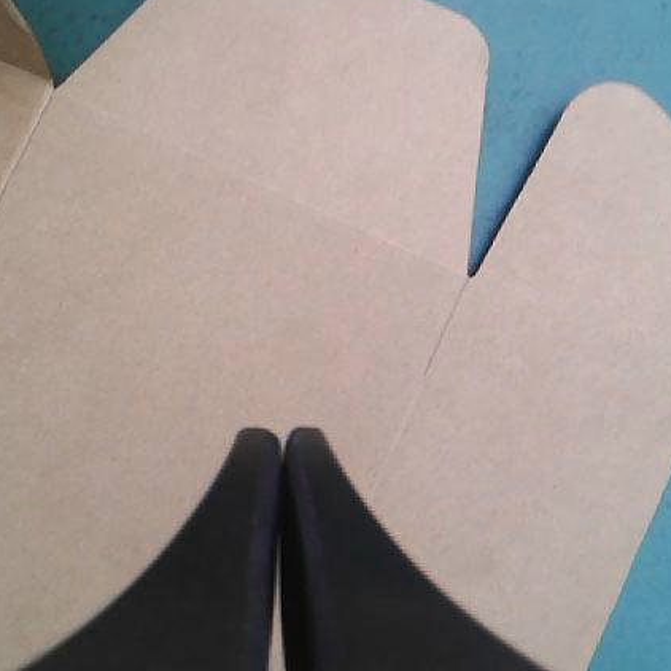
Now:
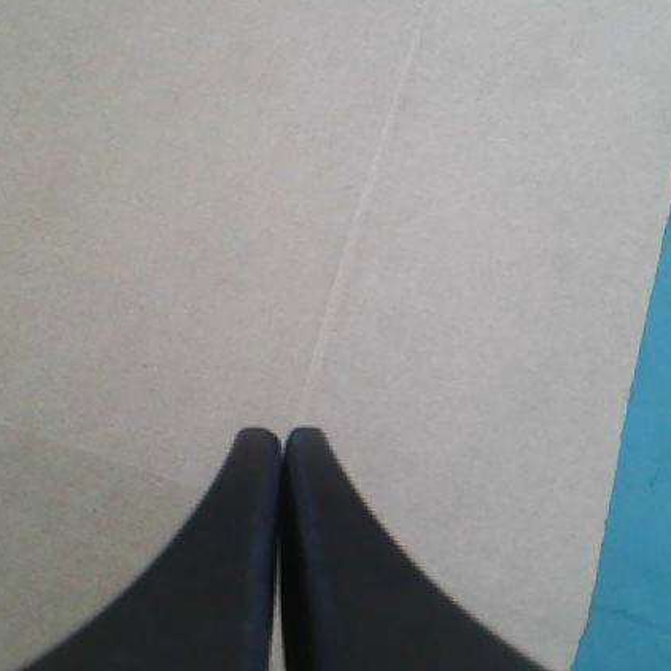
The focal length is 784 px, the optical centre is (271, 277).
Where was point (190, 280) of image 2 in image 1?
out of view
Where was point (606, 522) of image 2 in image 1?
out of view
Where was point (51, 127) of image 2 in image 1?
[21, 565]
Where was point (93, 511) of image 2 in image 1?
out of view
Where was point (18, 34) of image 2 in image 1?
[0, 467]
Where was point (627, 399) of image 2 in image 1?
out of view
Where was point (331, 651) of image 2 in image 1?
on the gripper
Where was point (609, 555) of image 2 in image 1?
out of view
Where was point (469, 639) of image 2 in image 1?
on the gripper
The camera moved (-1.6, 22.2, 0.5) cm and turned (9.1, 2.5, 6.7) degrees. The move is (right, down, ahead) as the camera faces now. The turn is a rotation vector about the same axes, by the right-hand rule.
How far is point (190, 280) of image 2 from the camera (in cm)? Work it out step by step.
Match in image 1: out of view, so can't triangulate
Depth ~ 26.3 cm
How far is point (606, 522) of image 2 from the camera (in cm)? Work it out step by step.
Match in image 1: out of view, so can't triangulate
Depth ~ 24.7 cm
